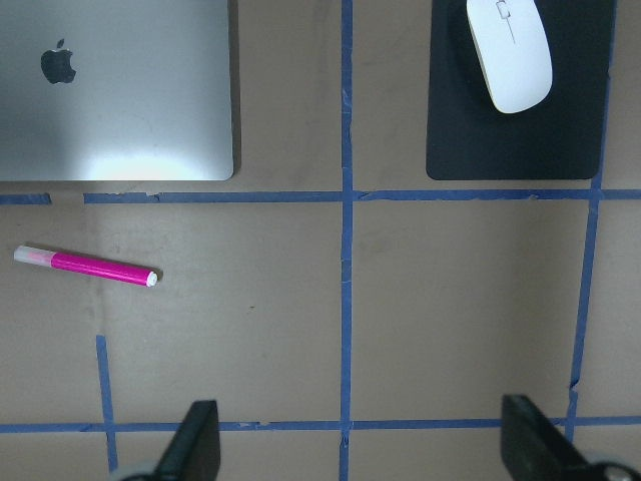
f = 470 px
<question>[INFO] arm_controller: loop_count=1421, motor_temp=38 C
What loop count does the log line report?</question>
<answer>1421 loops</answer>
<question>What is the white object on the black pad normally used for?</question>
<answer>It is a computer mouse, used to move the pointer and click on things on a screen.</answer>
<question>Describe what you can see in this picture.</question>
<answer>A silver laptop, a pink marker and a white mouse on a black mouse pad lie on a brown surface marked with a grid of blue tape, with dark gripper fingers at the bottom edge.</answer>
<question>What's the along-axis gap between the gripper tips and the pen at <86, 267>? In mm, please.</question>
<answer>282 millimeters</answer>
<question>On which side, left or right, of the fingers is the pen at <86, 267>?</question>
<answer>left</answer>
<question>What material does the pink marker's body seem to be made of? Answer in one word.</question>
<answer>Plastic</answer>
